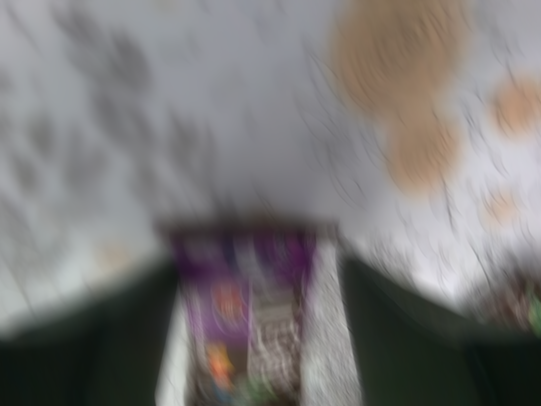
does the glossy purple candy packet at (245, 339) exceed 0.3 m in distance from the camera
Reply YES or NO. NO
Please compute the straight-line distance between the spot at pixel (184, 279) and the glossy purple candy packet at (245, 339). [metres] 0.039
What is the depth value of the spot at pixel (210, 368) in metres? 0.159
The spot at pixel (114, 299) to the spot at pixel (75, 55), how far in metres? 0.072
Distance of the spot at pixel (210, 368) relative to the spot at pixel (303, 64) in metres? 0.130
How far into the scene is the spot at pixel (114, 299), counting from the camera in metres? 0.088
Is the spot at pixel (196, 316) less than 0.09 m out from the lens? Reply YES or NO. NO
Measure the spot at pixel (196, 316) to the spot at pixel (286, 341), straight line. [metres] 0.040
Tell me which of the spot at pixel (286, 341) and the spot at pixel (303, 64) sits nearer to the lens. spot at pixel (303, 64)
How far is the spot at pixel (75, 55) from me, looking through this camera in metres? 0.106
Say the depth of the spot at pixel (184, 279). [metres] 0.131
